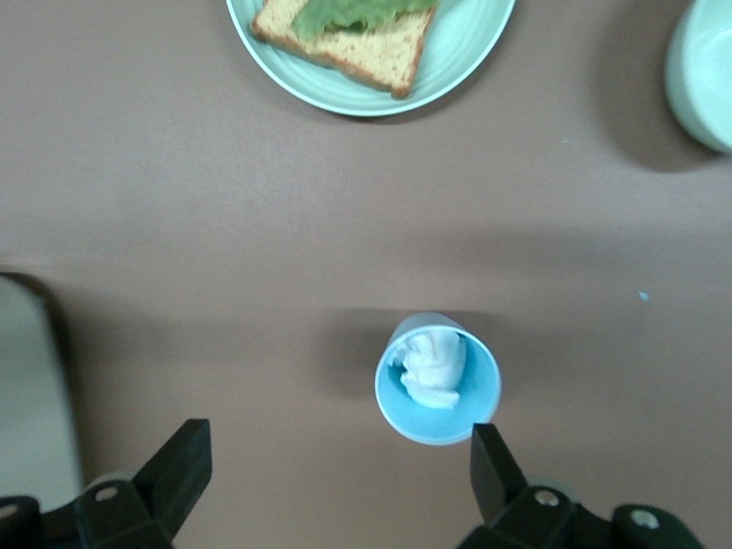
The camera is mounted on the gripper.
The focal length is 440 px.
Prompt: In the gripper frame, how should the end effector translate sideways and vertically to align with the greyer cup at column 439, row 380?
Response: right 6.0 cm; down 2.3 cm

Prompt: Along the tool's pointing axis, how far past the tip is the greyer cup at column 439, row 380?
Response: 14.9 cm

